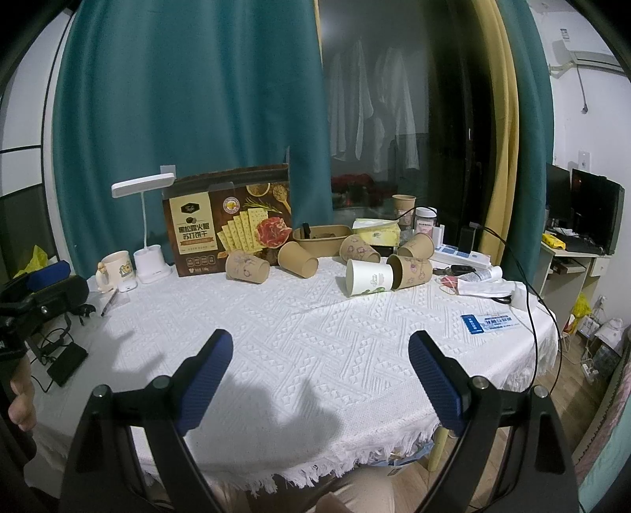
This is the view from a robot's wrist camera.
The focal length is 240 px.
<question>Is the white desk lamp closer to the image's right edge than to its left edge?
1) no
2) yes</question>
<answer>1</answer>
<question>Counting pixel columns from the left edge, does the plain brown paper cup seen at (294, 259) sit in a higher-numbered column than the cream ceramic mug?
1) yes
2) no</question>
<answer>1</answer>
<question>To drag a cursor across this photo from the cream ceramic mug to the white cup seen at (364, 276), which way would you move the mouse, left or right?
1) left
2) right</question>
<answer>2</answer>
<question>If this photo were printed on clear film and viewed from the back, would the white desk lamp be on the right or left of the plain brown paper cup seen at (294, 259)?
1) right
2) left</question>
<answer>1</answer>
<question>If the camera swivels sideways, in which direction, left or right, does the cracker box seen at (215, 214) get centred before it is lost?
1) left
2) right</question>
<answer>1</answer>
